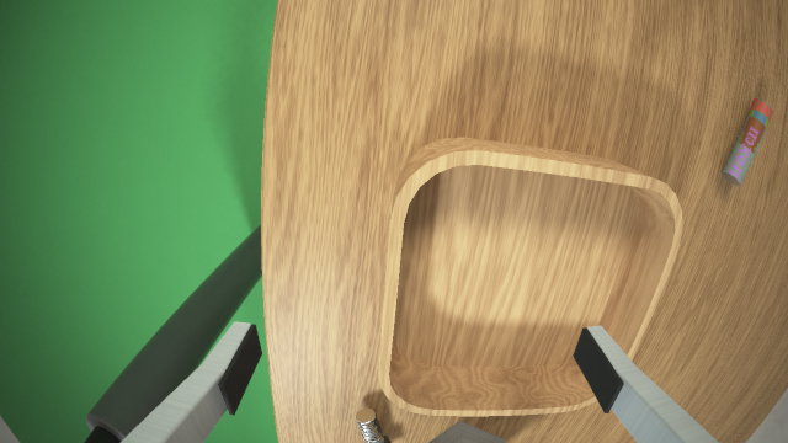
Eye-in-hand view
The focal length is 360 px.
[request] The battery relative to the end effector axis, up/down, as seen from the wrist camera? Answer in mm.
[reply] up by 72
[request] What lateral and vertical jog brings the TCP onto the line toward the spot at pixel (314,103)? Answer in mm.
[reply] left by 52 and up by 71
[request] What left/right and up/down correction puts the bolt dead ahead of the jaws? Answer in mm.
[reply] left by 27 and down by 150
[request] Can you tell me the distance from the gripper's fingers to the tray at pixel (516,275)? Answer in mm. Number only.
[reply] 116
